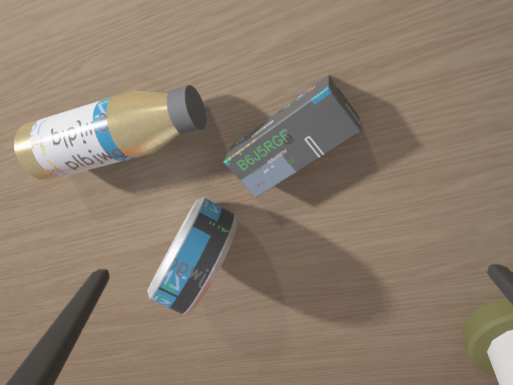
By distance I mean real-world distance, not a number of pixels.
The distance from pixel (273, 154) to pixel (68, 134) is 13.8 centimetres.
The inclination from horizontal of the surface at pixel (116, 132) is 10 deg.
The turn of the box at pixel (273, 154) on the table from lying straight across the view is 40 deg.
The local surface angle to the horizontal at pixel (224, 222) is 88 deg.
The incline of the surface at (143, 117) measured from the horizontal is 30 deg.
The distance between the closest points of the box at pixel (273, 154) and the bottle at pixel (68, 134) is 2.6 centimetres.
